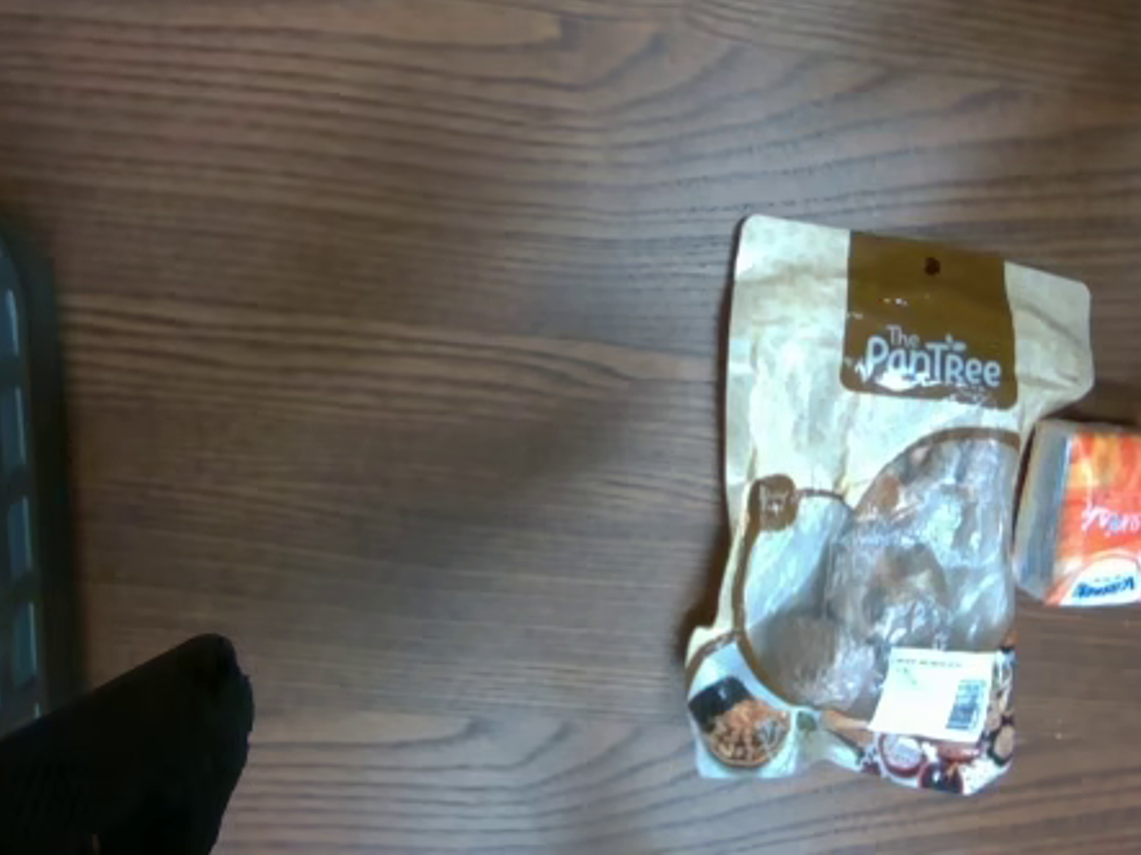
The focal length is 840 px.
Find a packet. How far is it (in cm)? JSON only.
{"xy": [907, 343], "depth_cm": 32.0}
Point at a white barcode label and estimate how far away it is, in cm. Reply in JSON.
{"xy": [936, 691], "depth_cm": 33.6}
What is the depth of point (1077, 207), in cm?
34.9
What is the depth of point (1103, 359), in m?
0.359
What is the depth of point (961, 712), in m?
0.339
